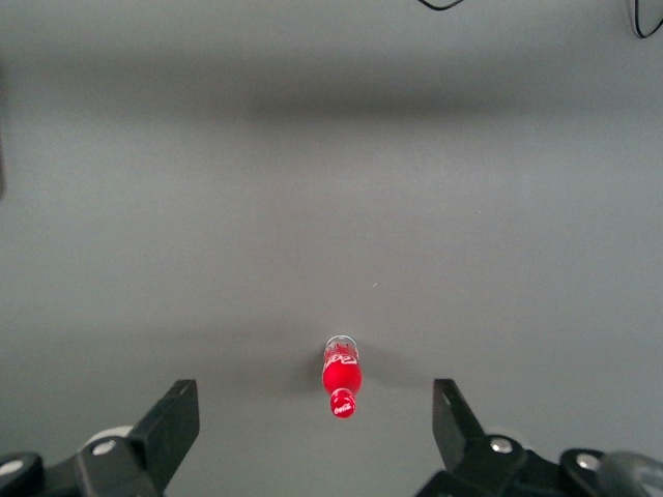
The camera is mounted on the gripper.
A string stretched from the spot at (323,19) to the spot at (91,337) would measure 23 inches.
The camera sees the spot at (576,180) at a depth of 24 inches.
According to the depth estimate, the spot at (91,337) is 25 inches from the camera.
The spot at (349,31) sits 23 inches from the camera.
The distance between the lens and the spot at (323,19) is 23 inches.
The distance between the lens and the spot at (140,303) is 25 inches.
